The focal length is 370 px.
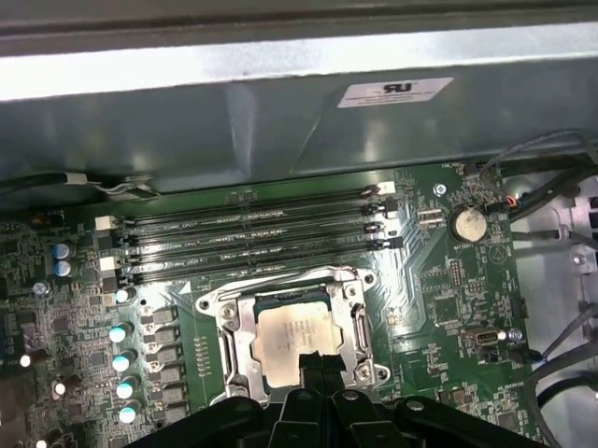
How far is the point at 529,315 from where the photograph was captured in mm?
246

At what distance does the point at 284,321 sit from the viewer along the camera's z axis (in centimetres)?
20.3

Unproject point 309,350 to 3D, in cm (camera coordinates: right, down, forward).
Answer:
(0.6, 6.7, 20.3)

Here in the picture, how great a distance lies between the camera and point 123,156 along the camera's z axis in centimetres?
14.3

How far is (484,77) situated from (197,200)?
15.3cm

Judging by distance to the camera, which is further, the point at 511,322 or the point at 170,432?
the point at 511,322

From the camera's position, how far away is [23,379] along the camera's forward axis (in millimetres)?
184

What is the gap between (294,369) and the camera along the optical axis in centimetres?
20.2

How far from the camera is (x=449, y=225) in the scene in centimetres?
22.6

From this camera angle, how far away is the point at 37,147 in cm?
12.0

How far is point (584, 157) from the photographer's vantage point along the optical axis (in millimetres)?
251

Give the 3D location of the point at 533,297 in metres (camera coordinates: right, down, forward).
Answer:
(0.159, 0.046, 0.247)

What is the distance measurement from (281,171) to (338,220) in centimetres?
4.6

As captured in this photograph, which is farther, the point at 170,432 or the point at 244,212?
the point at 244,212

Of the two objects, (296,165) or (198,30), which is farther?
(296,165)

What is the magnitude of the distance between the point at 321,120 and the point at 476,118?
0.065m

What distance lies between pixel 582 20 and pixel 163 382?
0.215 meters
